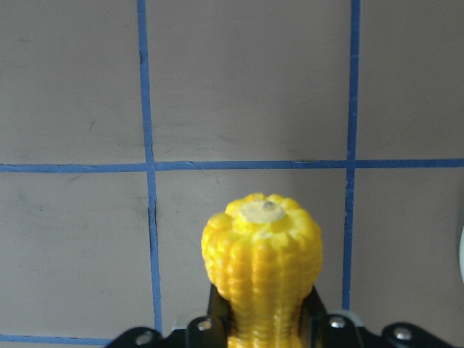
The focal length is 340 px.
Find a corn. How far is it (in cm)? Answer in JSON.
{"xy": [262, 246], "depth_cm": 12.1}
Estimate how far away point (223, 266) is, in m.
0.125
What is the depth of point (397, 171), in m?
0.388
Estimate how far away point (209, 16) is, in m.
0.377
